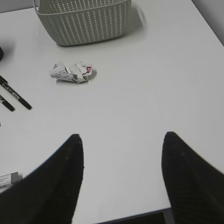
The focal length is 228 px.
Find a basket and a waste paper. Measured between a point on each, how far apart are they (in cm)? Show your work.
Basket: pixel (82, 21), depth: about 45.5 cm
Waste paper: pixel (72, 72), depth: about 43.5 cm
Gap in the image plane: about 10.5 cm
Depth gap = 45.5 - 43.5 = 2.0 cm
Distance = sqrt(gap in the image plane^2 + depth gap^2) = sqrt(10.5^2 + 2.0^2) = 10.7 cm
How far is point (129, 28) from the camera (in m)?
0.534
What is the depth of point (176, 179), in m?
0.097
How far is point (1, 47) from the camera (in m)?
0.530
